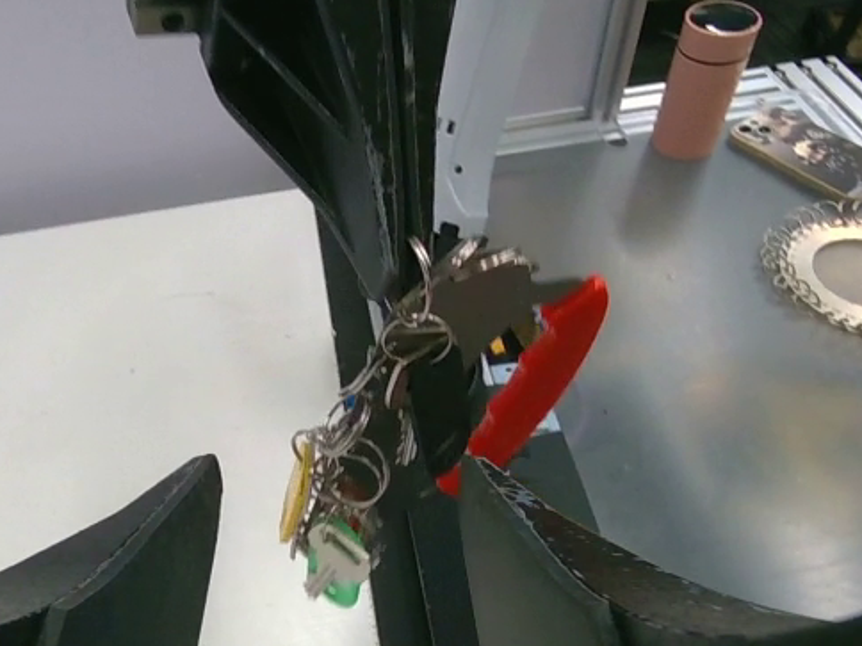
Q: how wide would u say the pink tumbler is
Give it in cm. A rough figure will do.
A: Probably around 6 cm.
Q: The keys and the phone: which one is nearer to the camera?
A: It looks like the keys is nearer.
